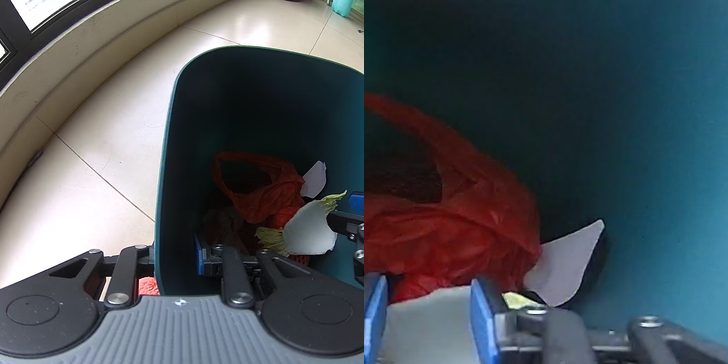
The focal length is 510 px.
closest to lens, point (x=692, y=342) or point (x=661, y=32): point (x=692, y=342)
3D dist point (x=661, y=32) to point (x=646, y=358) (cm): 12.4
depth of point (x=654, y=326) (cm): 9.7
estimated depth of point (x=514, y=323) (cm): 10.5
